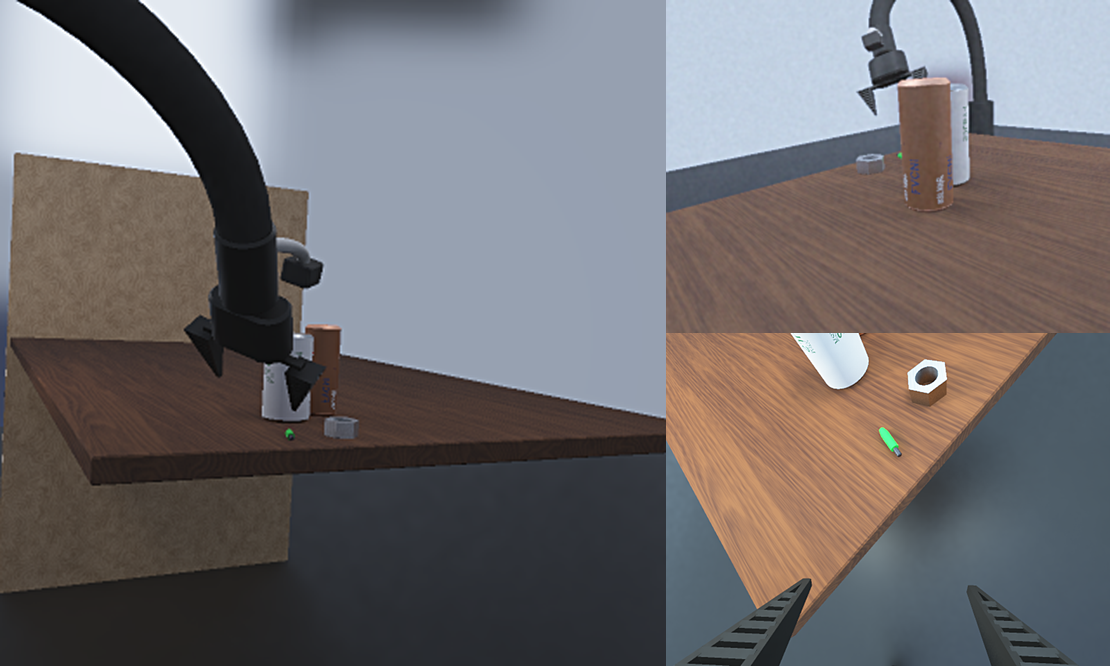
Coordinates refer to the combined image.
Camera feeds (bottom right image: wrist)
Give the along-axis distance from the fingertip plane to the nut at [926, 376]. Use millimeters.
Approx. 168 mm.
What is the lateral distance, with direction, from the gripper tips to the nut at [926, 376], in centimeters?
3.7 cm right, approximately.
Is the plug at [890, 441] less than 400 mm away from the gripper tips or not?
yes
